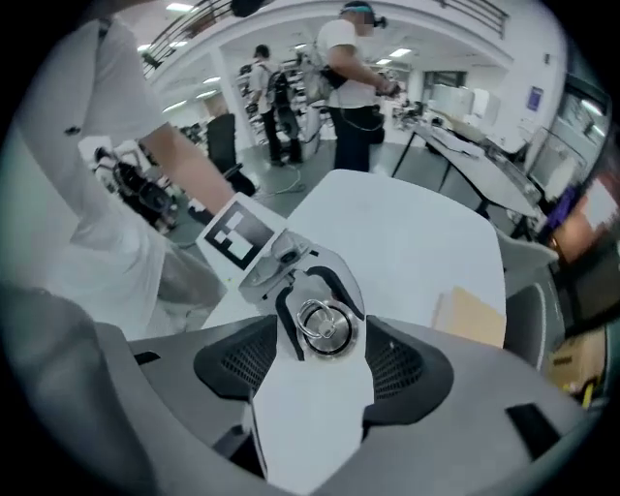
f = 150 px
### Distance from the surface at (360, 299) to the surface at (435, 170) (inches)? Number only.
109.7

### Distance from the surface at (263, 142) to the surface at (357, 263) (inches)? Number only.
164.3

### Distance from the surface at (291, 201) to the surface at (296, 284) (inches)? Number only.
61.5

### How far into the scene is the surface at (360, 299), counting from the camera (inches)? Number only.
6.3

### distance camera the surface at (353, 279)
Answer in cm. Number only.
16.6

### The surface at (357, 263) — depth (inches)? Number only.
11.3

